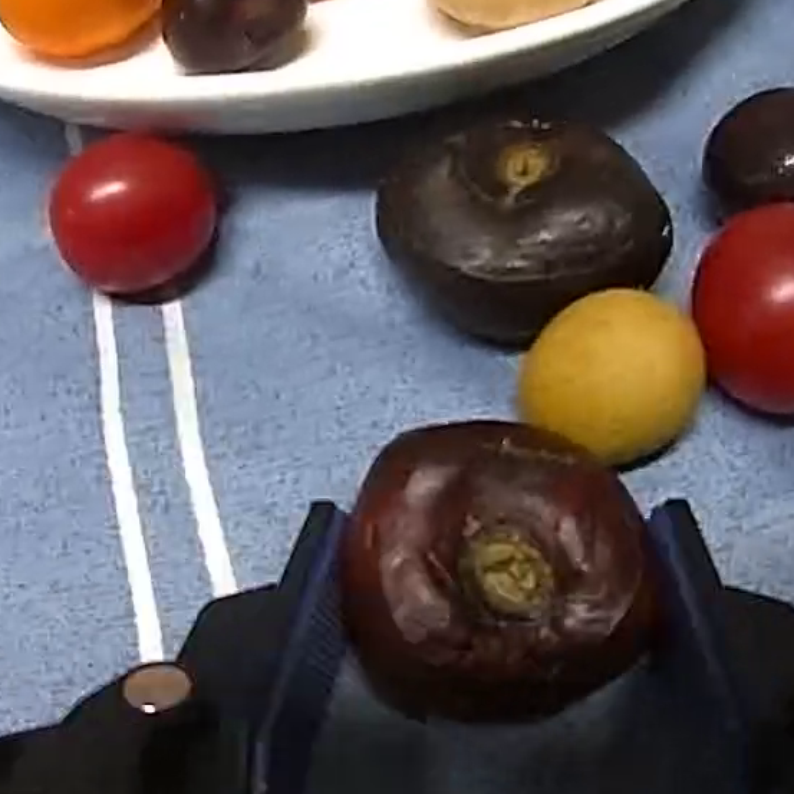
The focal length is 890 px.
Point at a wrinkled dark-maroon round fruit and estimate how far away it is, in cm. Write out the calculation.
Pixel: (498, 576)
Endpoints: (341, 572), (652, 572)
Size in pixels = 652 - 341 = 311 px
True size ~ 3.9 cm
Distance from the camera = focal length * true size / size in pixels = 890 * 3.9 / 311 = 11.2 cm
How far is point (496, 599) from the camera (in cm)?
10.2
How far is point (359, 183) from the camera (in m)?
0.166
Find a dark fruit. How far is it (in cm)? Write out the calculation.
Pixel: (507, 220)
Endpoints: (408, 277), (638, 168)
Size in pixels = sqrt((638 - 408)**2 + (277 - 168)**2) = 255 px
True size ~ 4.1 cm
Distance from the camera = focal length * true size / size in pixels = 890 * 4.1 / 255 = 14.3 cm
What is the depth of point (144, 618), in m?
0.119
